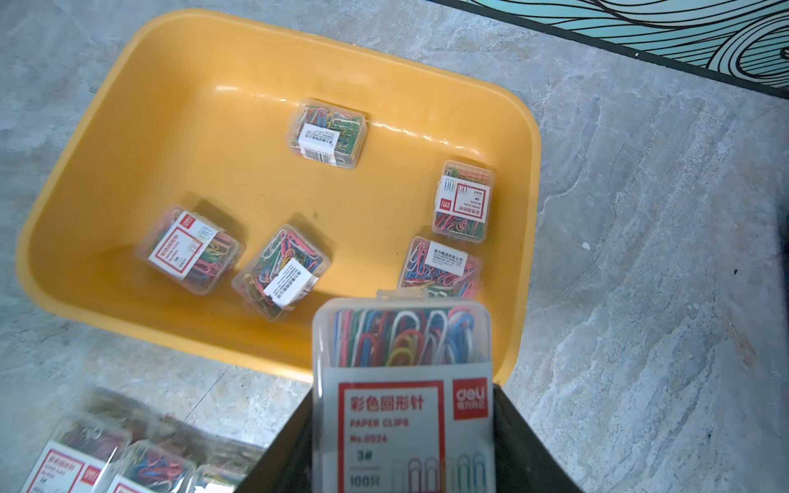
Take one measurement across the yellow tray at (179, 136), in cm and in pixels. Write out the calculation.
Actual size ≈ 24.7 cm
Edges: (251, 367), (331, 40)
Size in pixels = √((331 - 251)² + (367 - 40)²) = 337 px
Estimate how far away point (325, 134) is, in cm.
26.6
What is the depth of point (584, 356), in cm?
26.8
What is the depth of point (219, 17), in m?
0.237
